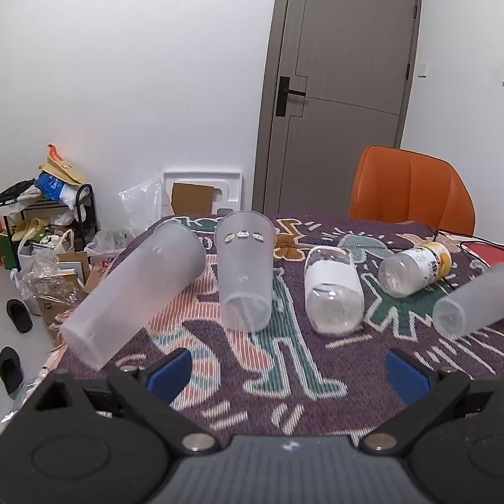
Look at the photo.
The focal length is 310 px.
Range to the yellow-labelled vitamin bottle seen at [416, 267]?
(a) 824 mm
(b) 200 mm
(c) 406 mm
c
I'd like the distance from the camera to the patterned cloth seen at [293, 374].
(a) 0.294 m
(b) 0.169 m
a
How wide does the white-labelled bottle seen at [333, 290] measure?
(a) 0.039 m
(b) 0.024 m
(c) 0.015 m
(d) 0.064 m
d
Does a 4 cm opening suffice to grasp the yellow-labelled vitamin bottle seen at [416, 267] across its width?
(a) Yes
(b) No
b
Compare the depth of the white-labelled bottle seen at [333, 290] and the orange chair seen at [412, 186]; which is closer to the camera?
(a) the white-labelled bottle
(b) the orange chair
a
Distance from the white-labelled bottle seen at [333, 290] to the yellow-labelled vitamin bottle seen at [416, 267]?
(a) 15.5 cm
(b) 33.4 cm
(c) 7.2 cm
a
